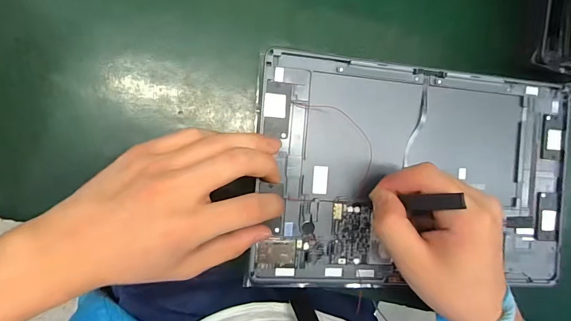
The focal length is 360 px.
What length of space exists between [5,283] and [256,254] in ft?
0.473

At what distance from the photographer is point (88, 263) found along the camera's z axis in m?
0.202

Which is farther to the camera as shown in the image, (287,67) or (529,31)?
(529,31)

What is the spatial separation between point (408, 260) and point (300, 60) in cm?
15.7

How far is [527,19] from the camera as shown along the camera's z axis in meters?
0.301

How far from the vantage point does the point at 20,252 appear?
7.89 inches

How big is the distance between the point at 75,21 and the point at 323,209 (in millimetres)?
226

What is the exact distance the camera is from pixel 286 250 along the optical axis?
0.858 ft

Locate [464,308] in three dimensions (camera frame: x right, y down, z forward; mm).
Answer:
(113, 93, 222)

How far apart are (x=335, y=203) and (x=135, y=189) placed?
0.458 feet

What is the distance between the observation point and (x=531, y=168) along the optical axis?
0.963 feet

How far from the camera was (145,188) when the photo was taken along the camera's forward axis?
201 millimetres

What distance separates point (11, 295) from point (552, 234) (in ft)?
1.254

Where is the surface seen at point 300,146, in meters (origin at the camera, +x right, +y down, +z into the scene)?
(0.011, -0.010, 0.265)

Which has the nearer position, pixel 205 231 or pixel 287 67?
pixel 205 231

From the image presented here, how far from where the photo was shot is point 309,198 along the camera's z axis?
10.45 inches

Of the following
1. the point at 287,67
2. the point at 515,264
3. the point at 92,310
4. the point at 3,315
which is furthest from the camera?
the point at 92,310

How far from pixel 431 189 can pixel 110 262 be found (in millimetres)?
193

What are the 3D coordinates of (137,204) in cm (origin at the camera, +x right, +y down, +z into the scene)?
(-8.1, 2.4, 19.8)

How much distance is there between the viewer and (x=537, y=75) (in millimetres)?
297

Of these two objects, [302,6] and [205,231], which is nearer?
[205,231]

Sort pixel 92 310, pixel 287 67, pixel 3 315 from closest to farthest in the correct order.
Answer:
pixel 3 315, pixel 287 67, pixel 92 310

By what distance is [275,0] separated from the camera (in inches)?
11.03
